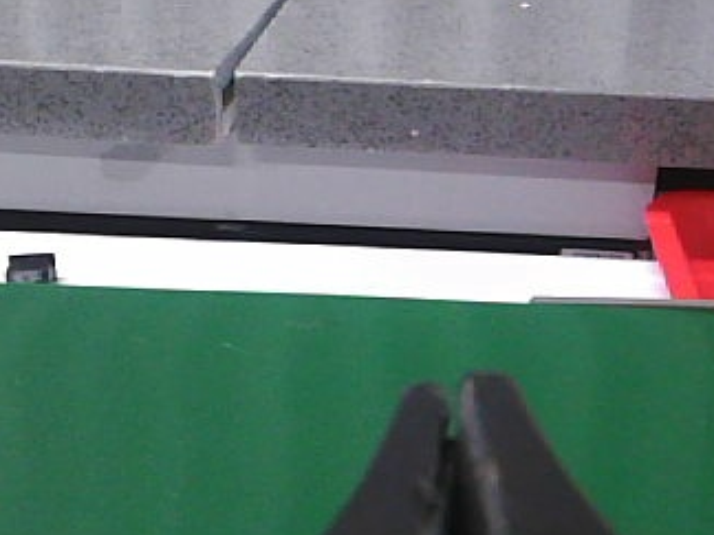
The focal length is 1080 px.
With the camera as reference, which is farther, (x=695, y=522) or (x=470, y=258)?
(x=470, y=258)

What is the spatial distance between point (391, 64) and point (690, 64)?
0.158m

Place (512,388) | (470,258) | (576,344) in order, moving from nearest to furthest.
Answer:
1. (512,388)
2. (576,344)
3. (470,258)

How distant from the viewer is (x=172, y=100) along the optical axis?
1.739 feet

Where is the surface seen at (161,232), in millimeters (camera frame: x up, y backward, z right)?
(19, -589, -103)

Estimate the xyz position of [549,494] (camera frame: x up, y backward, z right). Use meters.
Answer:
(-0.018, -0.088, 0.016)

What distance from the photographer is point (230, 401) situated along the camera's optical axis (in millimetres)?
338

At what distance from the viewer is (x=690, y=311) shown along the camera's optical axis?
38.1cm

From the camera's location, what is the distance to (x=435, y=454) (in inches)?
3.78

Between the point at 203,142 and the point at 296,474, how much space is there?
10.59 inches

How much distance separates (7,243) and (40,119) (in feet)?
0.232

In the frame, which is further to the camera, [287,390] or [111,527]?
[287,390]

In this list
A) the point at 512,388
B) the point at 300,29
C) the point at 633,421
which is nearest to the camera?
the point at 512,388

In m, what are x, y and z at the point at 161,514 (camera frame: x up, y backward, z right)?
(-0.063, -0.295, -0.050)

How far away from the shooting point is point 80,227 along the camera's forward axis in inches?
23.29

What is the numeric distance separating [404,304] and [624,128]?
0.191 meters

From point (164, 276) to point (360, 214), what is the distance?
105 mm

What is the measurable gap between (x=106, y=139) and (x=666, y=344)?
30.7 centimetres

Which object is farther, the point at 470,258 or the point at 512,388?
the point at 470,258

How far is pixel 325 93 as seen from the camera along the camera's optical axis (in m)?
0.524

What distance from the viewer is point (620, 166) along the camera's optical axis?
0.538 metres

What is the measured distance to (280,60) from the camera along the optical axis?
21.33 inches

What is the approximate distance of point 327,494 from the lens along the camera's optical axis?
0.301 metres
